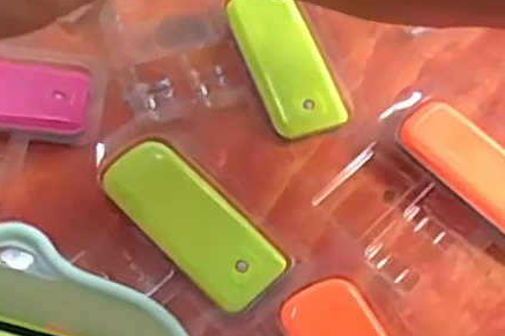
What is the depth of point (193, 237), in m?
0.38
